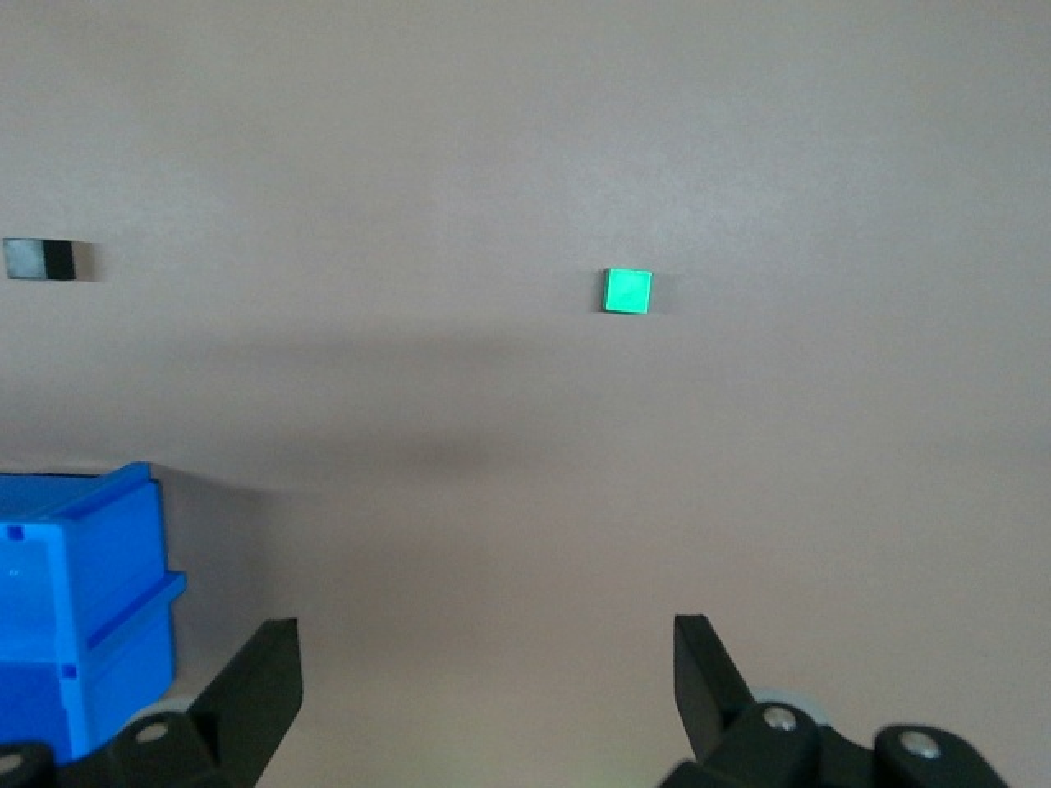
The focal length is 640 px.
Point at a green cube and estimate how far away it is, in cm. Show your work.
Location: (624, 291)
Opposite edges: (603, 289), (650, 293)
Size in the image = √((650 - 603)² + (293 - 289)²) = 47 px
Actual size ≈ 4.0 cm
Depth = focal length · actual size / size in the image = 640 · 4.0 / 47 = 54.5 cm
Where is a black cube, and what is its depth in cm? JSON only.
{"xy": [41, 256], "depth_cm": 56.1}
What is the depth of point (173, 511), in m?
0.63
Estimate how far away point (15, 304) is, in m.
0.60
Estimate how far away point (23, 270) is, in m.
0.57
